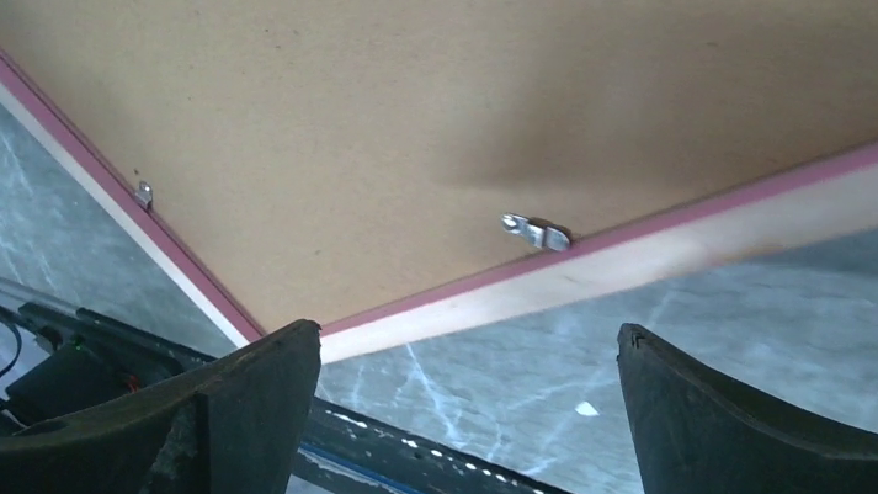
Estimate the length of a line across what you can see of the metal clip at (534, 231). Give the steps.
Actual size ≈ 2.6 cm
Edges: (500, 220), (571, 244)
Size in the image = √((571 - 500)² + (244 - 220)²) = 75 px
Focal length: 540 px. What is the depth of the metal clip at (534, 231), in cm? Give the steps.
Depth = focal length × actual size / size in the image = 540 × 2.6 / 75 = 18.7 cm
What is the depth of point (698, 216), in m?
0.16
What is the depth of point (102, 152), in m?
0.28
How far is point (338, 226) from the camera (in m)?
0.23
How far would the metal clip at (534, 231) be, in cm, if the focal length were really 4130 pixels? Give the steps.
Depth = focal length × actual size / size in the image = 4130 × 2.6 / 75 = 143.2 cm
